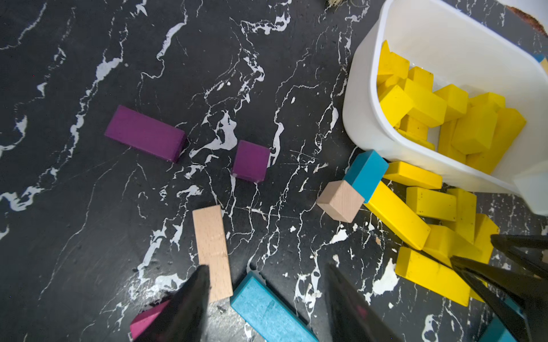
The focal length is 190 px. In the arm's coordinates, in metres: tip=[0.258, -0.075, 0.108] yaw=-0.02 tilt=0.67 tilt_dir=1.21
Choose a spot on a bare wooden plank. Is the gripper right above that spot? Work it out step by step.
Bare wooden plank: at (211, 248)
Spot straight below the gripper: (243, 238)
Error right in the image: about -0.029 m
Error up in the image: about -0.005 m
Image right, in the arm's axes = (cos(yaw), sin(yaw)) = (cos(-0.02), sin(-0.02)) = (1.000, -0.020)
Image up, in the arm's axes = (-sin(yaw), cos(yaw)) = (0.020, 1.000)
Move = error right * image right + error up * image up = -0.029 * (1.000, -0.020) + (-0.005) * (0.020, 1.000) = (-0.029, -0.004) m
Target = tip + move = (0.258, -0.075) + (-0.029, -0.004) = (0.229, -0.079) m
Length of the move = sqrt((-0.029)^2 + (-0.004)^2) = 0.029 m
Lined up (within 0.02 m)? 0.029 >= 0.02, so no
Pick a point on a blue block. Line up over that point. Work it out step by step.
Blue block: at (266, 311)
Spot straight below the gripper: (243, 238)
Error right in the image: about 0.019 m
Error up in the image: about -0.058 m
Image right, in the arm's axes = (cos(yaw), sin(yaw)) = (cos(-0.02), sin(-0.02)) = (1.000, -0.020)
Image up, in the arm's axes = (-sin(yaw), cos(yaw)) = (0.020, 1.000)
Move = error right * image right + error up * image up = 0.019 * (1.000, -0.020) + (-0.058) * (0.020, 1.000) = (0.018, -0.058) m
Target = tip + move = (0.258, -0.075) + (0.018, -0.058) = (0.276, -0.133) m
Length of the move = sqrt(0.018^2 + (-0.058)^2) = 0.061 m
Lined up before moving (within 0.02 m)? 0.061 >= 0.02, so no
